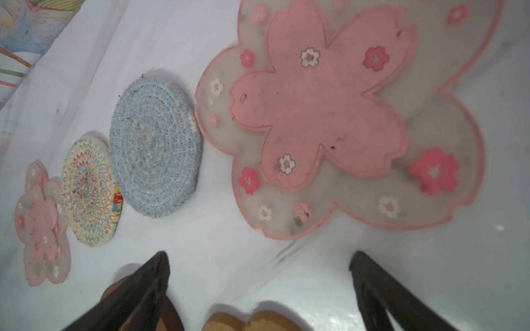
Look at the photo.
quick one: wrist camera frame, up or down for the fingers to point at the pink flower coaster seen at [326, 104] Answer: up
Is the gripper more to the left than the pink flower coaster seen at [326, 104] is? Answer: yes
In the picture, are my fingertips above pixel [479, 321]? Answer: yes
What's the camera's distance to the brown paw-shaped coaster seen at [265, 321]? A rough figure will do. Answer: 4 inches
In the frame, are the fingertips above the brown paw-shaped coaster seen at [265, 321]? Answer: yes
